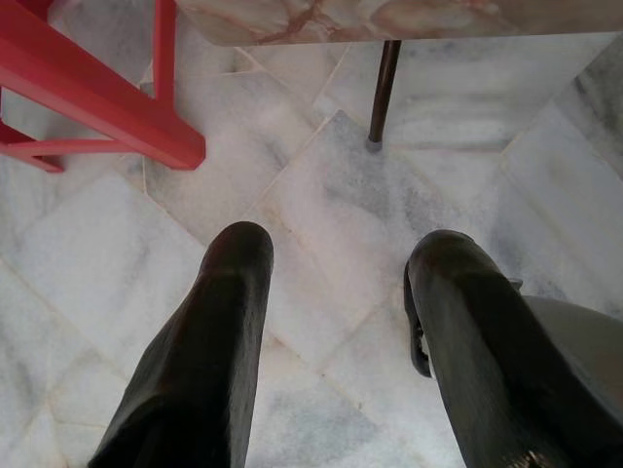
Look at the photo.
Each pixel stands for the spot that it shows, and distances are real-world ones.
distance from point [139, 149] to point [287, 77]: 27 centimeters
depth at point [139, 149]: 59 centimeters
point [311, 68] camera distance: 67 centimeters
